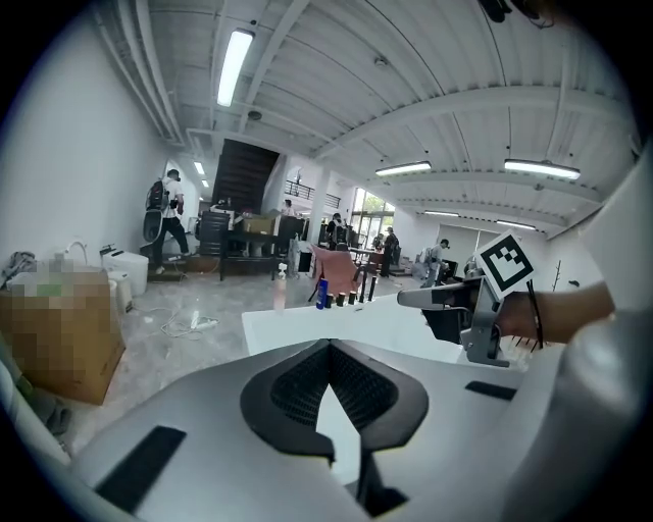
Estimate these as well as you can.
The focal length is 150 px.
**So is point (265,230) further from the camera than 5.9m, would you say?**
No

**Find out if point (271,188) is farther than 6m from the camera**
No

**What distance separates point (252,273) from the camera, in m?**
2.97

